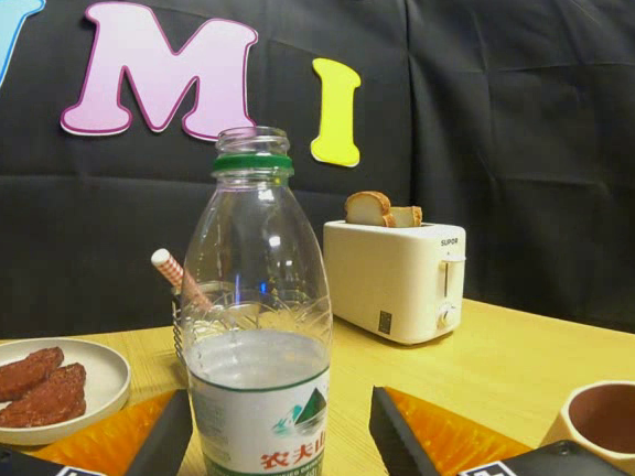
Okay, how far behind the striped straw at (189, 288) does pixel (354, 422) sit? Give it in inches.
about 5.5 in

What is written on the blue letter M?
The M is pink, with no writing.

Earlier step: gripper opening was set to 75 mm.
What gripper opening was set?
75 mm

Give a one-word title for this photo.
Tabletop

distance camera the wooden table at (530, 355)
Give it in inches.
about 14.8 in

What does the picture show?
A robot gripper faces a clear plastic bottle on a wooden table, with a plate of food, a toaster and a cup around it and a black cloth behind.

